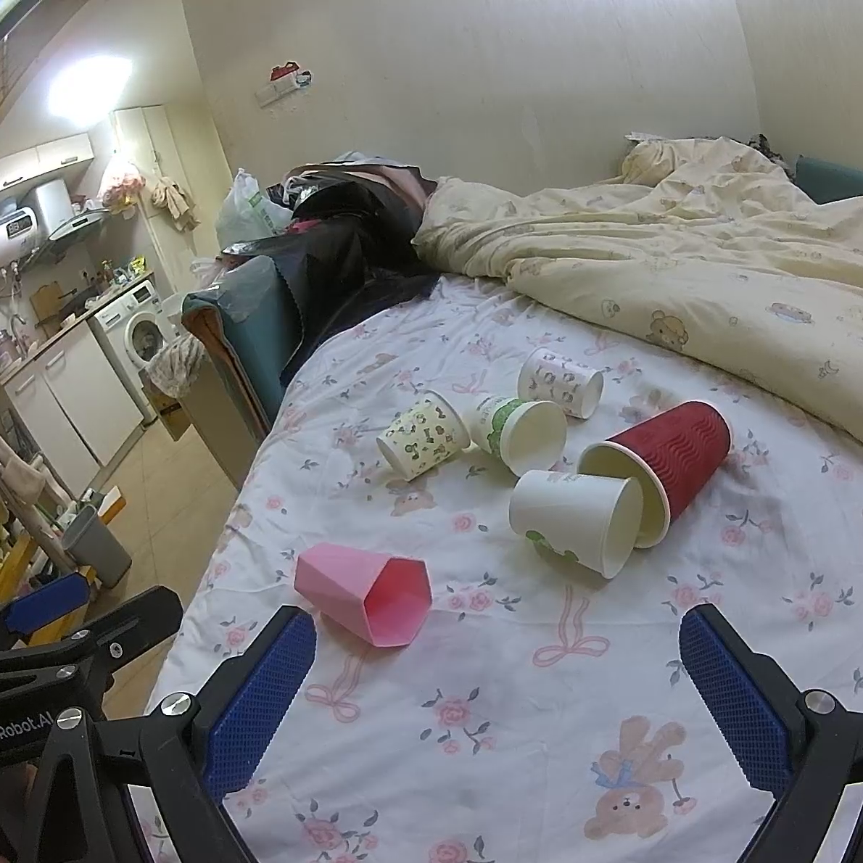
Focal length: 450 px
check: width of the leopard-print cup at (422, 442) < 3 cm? Nope.
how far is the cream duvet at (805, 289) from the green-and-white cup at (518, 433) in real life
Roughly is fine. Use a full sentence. A straight line from the green-and-white cup at (518, 433) to the cream duvet at (805, 289) would be 43 cm long.
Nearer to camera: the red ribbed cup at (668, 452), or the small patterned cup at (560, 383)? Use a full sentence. Checking the red ribbed cup at (668, 452) against the small patterned cup at (560, 383), the one with less depth is the red ribbed cup.
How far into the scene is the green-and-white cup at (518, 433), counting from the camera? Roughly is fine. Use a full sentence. The green-and-white cup at (518, 433) has a depth from the camera of 38 cm.
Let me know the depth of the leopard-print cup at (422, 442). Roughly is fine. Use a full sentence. Relative to the camera, the leopard-print cup at (422, 442) sits at a depth of 41 cm.
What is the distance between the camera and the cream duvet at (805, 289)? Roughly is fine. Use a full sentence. Relative to the camera, the cream duvet at (805, 289) sits at a depth of 44 cm.
